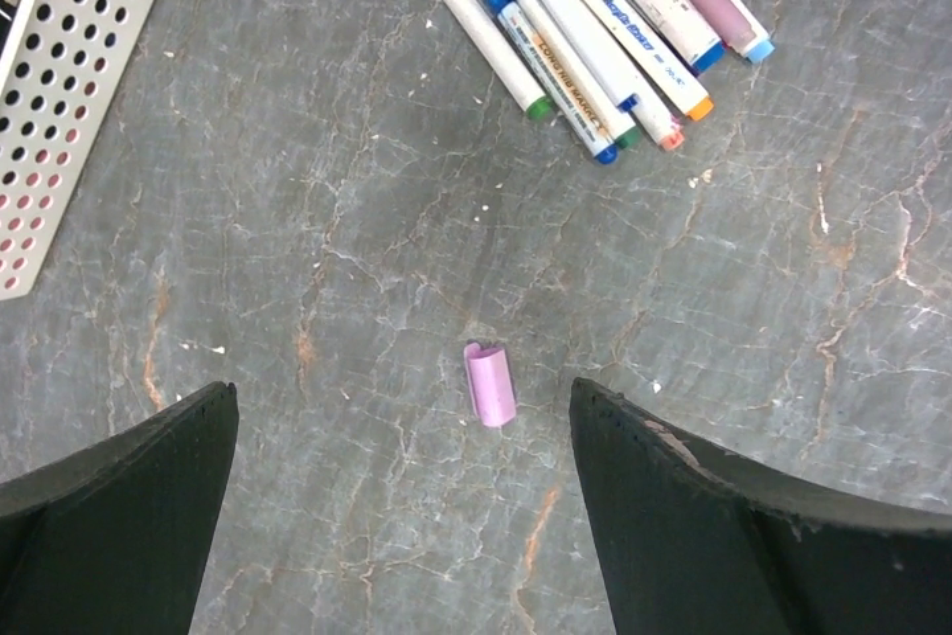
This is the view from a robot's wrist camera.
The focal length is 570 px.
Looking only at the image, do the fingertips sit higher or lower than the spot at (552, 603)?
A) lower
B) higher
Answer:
B
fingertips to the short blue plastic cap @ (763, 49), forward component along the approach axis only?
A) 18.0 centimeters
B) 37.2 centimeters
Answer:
A
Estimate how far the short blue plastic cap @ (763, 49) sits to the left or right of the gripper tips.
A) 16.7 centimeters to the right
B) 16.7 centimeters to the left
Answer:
A
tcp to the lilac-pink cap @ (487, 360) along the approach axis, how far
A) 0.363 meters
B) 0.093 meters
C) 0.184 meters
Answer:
B
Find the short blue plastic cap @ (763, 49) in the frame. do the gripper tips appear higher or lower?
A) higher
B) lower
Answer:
B
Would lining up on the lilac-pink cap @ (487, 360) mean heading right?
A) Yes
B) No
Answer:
A
